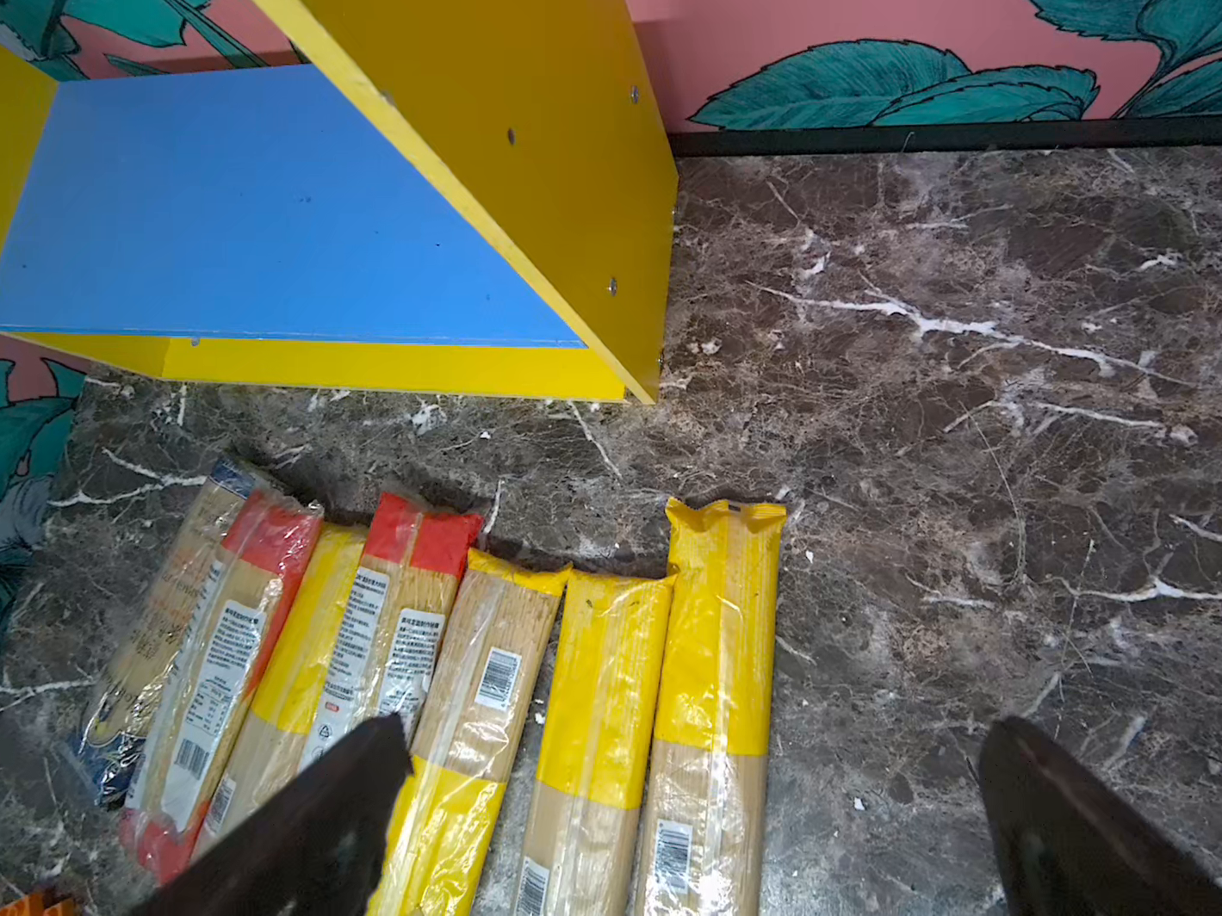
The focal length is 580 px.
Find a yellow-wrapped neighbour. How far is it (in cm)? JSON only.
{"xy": [602, 706], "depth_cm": 41.4}
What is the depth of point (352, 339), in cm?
38.8
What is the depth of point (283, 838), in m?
0.068
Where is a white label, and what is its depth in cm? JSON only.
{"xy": [234, 645], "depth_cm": 45.4}
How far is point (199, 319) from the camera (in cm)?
40.7
